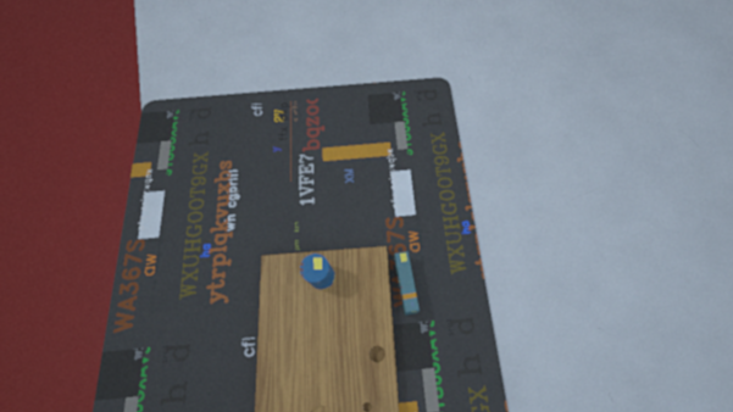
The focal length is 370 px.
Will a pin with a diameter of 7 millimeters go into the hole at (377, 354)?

yes

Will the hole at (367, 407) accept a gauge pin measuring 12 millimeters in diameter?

no

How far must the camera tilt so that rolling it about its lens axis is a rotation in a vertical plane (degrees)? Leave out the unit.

67

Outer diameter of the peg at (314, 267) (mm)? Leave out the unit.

25

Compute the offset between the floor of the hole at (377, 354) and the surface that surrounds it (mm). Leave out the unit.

10

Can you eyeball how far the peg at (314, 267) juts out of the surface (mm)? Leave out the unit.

35

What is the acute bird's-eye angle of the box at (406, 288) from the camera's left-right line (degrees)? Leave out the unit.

82

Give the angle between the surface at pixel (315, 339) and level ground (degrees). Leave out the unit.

0

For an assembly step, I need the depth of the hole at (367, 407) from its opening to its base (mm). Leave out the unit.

7

